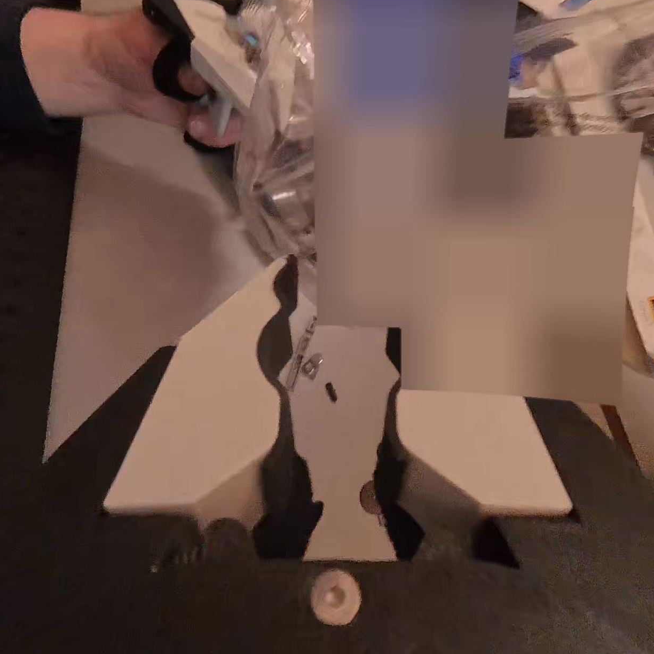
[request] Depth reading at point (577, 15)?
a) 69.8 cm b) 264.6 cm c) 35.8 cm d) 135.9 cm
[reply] c
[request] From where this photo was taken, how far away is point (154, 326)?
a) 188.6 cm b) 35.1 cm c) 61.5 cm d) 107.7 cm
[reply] b
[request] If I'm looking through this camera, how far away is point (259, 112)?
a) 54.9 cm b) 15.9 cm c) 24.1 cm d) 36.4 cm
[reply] b
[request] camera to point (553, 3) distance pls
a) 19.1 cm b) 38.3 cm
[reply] b
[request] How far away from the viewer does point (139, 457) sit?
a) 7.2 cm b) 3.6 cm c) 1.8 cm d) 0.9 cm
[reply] a
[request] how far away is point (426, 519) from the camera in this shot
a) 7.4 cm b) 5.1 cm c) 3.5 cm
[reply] a
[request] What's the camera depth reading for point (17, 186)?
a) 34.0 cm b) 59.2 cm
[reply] a
